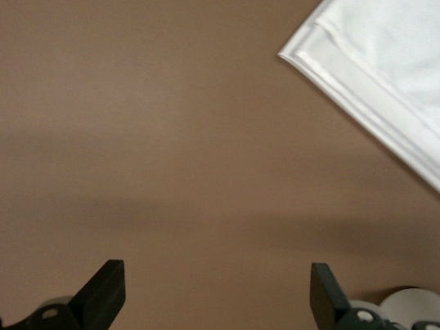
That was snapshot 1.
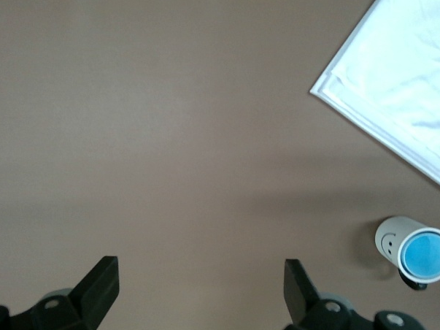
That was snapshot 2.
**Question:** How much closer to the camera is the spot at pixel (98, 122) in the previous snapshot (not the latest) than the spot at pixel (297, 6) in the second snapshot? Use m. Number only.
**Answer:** 0.188

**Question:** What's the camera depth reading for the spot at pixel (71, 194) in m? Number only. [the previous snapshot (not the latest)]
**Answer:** 0.346

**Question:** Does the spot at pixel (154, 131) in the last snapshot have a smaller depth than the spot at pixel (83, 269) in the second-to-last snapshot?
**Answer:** No.

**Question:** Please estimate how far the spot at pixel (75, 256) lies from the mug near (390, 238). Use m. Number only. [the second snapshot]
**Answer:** 0.622

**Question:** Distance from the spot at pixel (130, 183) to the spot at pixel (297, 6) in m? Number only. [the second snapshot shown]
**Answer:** 0.461

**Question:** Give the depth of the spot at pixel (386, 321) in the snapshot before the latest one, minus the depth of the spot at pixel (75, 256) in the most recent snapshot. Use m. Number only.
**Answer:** -0.468

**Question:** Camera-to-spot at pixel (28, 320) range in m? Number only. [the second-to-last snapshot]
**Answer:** 0.107

